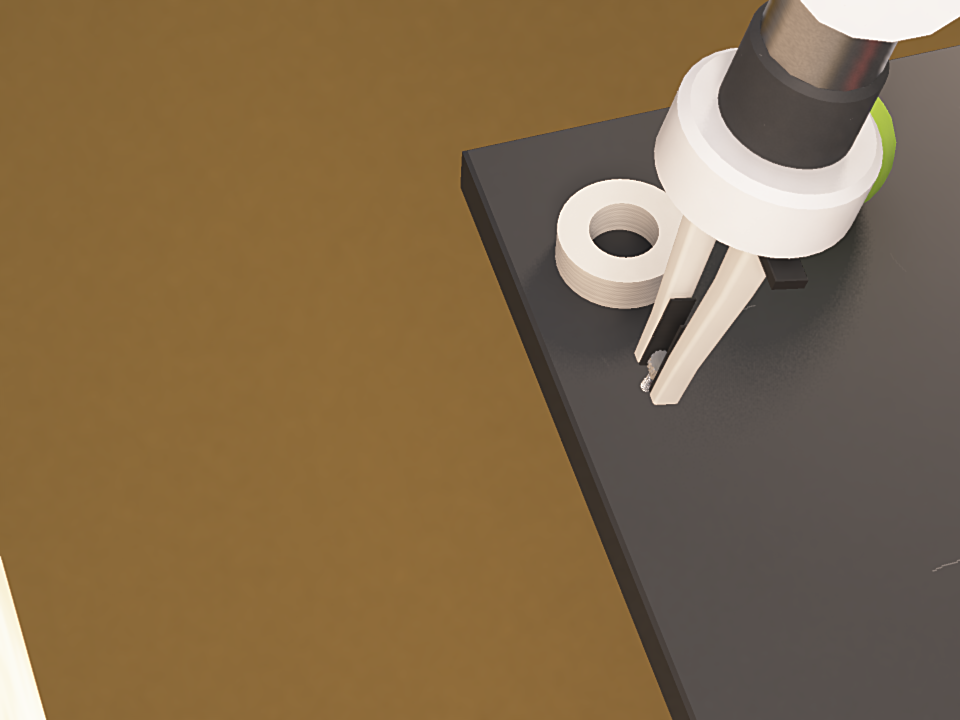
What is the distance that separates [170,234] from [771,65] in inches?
55.67

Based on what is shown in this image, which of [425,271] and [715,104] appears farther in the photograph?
[425,271]

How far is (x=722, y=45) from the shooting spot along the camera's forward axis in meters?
2.842

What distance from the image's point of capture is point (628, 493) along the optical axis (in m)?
1.562

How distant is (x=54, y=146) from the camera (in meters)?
2.753

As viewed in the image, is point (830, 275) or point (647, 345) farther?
point (830, 275)

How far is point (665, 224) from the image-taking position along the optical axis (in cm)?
162.9

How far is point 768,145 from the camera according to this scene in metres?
1.353

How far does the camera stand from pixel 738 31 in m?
2.851

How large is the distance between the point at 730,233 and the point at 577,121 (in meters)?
1.425

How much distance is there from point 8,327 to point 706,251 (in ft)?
4.166

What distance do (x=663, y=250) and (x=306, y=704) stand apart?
0.909 meters

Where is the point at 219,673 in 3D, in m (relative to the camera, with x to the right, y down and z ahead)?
(-0.179, 0.216, 2.472)

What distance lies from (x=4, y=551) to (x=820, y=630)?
1.113m

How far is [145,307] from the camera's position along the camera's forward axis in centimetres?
266.2

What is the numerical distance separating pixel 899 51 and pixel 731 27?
0.134 meters

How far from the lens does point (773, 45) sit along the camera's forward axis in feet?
4.367

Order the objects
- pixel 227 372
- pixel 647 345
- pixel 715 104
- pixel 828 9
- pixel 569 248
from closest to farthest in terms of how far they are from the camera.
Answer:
1. pixel 828 9
2. pixel 715 104
3. pixel 647 345
4. pixel 569 248
5. pixel 227 372

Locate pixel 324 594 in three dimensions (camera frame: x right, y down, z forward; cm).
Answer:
(-10.9, 16.4, 251.4)

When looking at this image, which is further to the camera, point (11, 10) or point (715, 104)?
point (11, 10)

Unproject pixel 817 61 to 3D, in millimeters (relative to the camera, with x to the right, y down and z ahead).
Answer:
(124, -110, 1322)

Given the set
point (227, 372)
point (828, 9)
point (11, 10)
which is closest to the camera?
point (828, 9)

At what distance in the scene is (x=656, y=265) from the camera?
5.297ft
